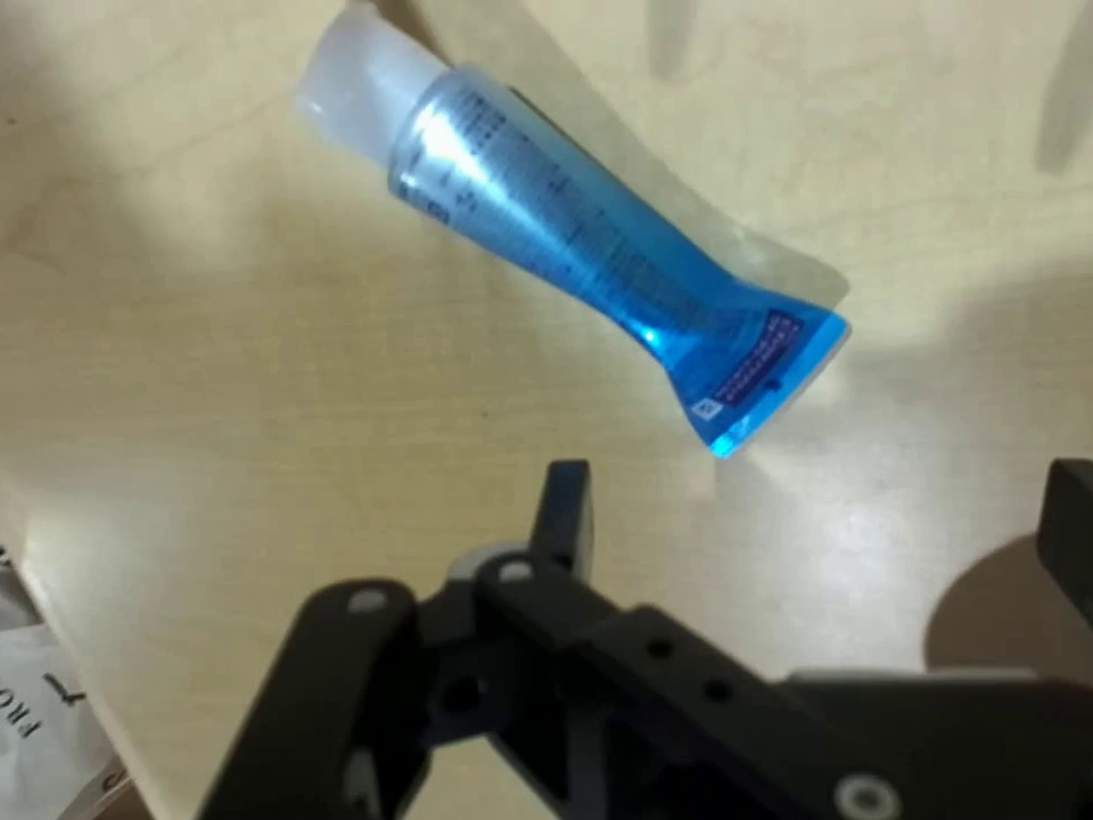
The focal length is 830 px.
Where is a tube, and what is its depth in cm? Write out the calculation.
Position in the image: (491, 172)
Edges: (310, 64), (793, 397)
Size in pixels = sqrt((793 - 310)**2 + (397 - 64)**2) = 587 px
Real size ~ 15.0 cm
Distance = focal length * real size / size in pixels = 830 * 15.0 / 587 = 21.2 cm
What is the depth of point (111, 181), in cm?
27.4
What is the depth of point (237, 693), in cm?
37.1
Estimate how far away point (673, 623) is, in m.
0.097
